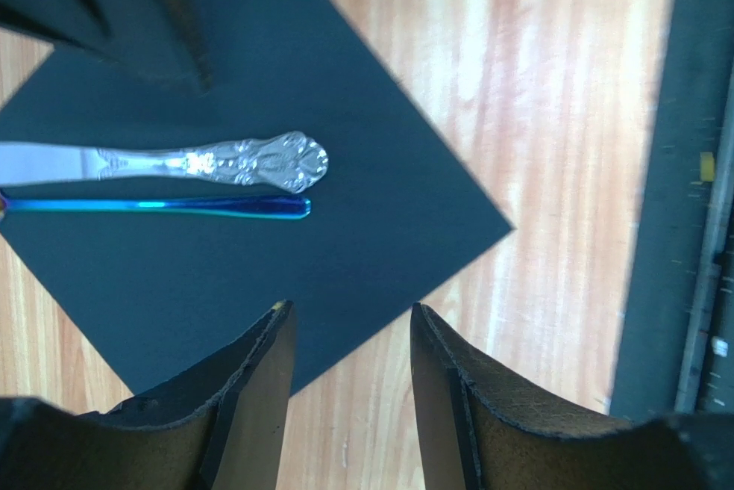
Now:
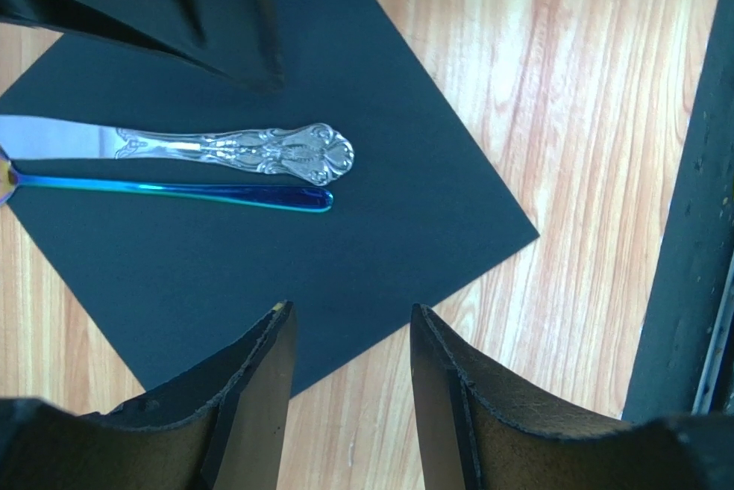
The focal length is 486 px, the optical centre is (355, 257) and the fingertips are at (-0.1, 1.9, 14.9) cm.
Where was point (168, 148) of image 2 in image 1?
[149, 165]
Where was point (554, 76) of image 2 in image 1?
[519, 71]
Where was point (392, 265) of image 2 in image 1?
[373, 266]
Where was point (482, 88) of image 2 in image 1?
[449, 87]
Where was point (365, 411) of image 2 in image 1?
[356, 412]
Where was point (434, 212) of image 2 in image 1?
[410, 211]
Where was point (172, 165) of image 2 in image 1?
[153, 182]
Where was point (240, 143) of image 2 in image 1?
[217, 156]
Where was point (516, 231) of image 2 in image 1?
[491, 225]
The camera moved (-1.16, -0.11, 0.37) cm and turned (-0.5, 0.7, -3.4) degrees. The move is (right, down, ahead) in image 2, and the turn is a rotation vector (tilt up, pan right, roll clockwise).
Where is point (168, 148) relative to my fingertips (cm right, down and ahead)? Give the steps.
In image 1: (149, 165)
Lens distortion: small, but there's too little parallax to triangulate reliably
Depth: about 22.1 cm
Right of the camera = (x - centre x) * depth / focal length = (168 - 355) * 22.1 / 486 = -8.5 cm
Down from the camera = (y - centre y) * depth / focal length = (148 - 257) * 22.1 / 486 = -5.0 cm
From the fingertips = (right, down, depth) - fingertips = (-8.5, -5.0, 22.1) - (-0.1, 1.9, 14.9) = (-8.4, -6.9, 7.2) cm
Would closing now pinch that exact spot? no
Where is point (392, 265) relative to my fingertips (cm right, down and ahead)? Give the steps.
In image 1: (373, 266)
Lens distortion: small
With the camera's turn undone = (373, 266) rotated by (0.5, -0.7, 3.4) degrees = (367, 263)
Shift in x = 367 - 392 = -25 px
Pixels from centre = 367 - 355 = 12 px
Depth = (focal length * move right - pixels from centre * move ahead) / shift = (486 * (-1.16) - 12 * 0.37) / (-25) = (-563.76 - 4.44) / (-25) = -568.2 / (-25) = 22.7 cm
Right of the camera = (x - centre x) * depth / focal length = (392 - 355) * 22.7 / 486 = 1.7 cm
Down from the camera = (y - centre y) * depth / focal length = (265 - 257) * 22.7 / 486 = 0.4 cm
From the fingertips = (right, down, depth) - fingertips = (1.7, 0.4, 22.7) - (-0.1, 1.9, 14.9) = (1.8, -1.5, 7.8) cm
Would closing now pinch that exact spot? no
